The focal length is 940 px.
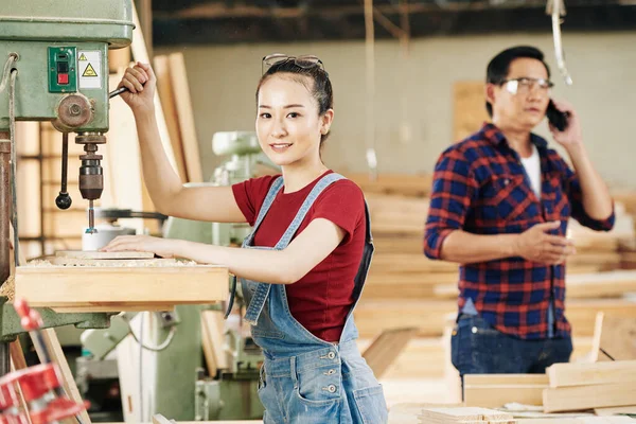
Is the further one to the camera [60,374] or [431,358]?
[431,358]

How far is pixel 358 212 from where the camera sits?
2021mm

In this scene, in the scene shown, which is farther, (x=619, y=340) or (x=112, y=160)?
(x=112, y=160)

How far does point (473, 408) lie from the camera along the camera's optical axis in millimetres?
2365

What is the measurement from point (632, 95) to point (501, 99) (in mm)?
6644

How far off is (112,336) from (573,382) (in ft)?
5.57

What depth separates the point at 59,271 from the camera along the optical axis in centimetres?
165

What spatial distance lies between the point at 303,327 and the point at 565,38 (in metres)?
8.15

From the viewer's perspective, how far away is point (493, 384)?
283cm

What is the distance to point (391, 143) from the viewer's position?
9.54 metres

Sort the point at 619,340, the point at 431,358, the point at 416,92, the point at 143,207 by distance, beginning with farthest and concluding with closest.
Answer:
the point at 416,92 > the point at 431,358 > the point at 143,207 > the point at 619,340

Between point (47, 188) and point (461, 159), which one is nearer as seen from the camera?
point (461, 159)

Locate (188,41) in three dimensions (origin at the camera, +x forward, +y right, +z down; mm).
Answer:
(9484, -1314, -1722)

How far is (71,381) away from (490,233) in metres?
1.48

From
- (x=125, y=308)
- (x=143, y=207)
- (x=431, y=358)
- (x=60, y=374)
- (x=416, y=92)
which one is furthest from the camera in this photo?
(x=416, y=92)

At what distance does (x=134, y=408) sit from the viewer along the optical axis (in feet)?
13.1

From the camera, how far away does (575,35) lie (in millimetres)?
9477

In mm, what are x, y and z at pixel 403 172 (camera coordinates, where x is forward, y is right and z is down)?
(9516, 866, -404)

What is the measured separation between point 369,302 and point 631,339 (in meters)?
4.02

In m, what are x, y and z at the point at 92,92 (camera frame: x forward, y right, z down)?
(1.98, -0.48, -0.25)

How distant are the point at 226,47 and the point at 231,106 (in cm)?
62

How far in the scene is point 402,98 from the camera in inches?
376

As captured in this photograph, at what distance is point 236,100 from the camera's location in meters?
9.57
